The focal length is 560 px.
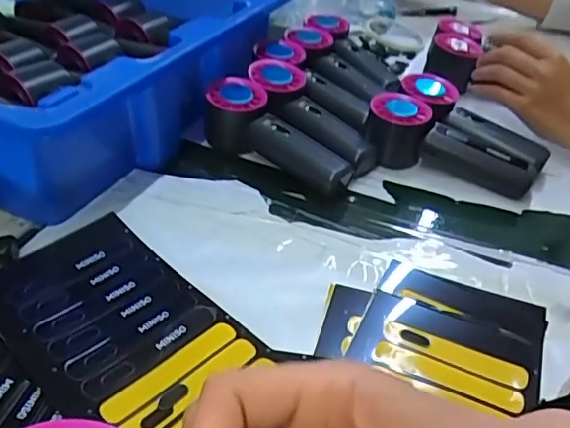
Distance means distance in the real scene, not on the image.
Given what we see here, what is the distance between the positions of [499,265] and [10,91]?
0.454 metres

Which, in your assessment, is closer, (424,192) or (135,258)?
(135,258)

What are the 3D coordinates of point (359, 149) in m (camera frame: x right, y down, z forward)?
(0.067, -0.058, 0.506)

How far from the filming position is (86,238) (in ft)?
1.379

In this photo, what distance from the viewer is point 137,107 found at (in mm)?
461

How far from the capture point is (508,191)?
0.499 metres

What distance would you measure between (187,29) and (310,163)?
0.158 metres

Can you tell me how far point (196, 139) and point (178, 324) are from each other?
0.723 ft

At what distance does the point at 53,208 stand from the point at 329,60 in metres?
0.336

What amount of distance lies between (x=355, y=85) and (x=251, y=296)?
0.962 ft

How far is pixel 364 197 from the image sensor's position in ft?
1.626

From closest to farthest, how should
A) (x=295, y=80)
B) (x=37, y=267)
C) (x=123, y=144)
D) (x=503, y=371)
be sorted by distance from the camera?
(x=503, y=371) → (x=37, y=267) → (x=123, y=144) → (x=295, y=80)

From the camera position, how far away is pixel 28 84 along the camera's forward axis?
528mm

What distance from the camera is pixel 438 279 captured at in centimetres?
41.3

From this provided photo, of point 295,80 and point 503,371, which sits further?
point 295,80

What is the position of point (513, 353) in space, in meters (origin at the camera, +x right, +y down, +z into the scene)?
(0.148, 0.091, 0.364)

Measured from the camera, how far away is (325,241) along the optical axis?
45.0 cm

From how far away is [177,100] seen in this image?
50.1 centimetres

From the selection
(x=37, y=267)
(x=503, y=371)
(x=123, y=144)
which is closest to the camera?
(x=503, y=371)

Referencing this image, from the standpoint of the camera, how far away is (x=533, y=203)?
0.496m

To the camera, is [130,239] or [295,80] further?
[295,80]

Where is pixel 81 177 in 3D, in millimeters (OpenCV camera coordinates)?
(-164, -30, 451)

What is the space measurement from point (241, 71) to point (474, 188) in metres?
0.258
